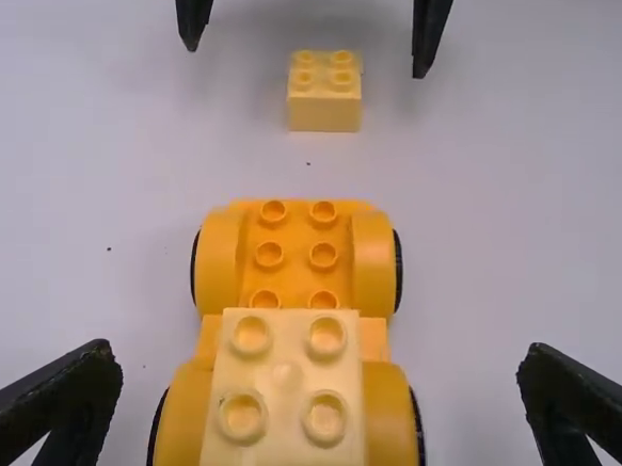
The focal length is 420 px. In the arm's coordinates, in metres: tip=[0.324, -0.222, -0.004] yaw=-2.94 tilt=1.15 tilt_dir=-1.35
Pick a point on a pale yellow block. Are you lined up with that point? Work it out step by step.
Pale yellow block: pixel (286, 385)
Spot straight below the gripper: (317, 365)
Gap right in the image ~ -0.007 m
Gap up in the image ~ -0.007 m
Image right, in the arm's axes = (cos(yaw), sin(yaw)) = (cos(-2.94), sin(-2.94)) = (-0.980, -0.200)
Image up, in the arm's axes = (-sin(yaw), cos(yaw)) = (0.200, -0.980)
Move = gap right * image right + gap up * image up = -0.007 * (-0.980, -0.200) + (-0.007) * (0.200, -0.980) = (0.005, 0.008) m
New position = tip + move = (0.324, -0.222) + (0.005, 0.008) = (0.329, -0.214) m
Length of the move = sqrt(0.005**2 + 0.008**2) = 0.009 m
Lined up (within 0.02 m)? 0.009 < 0.02, so yes
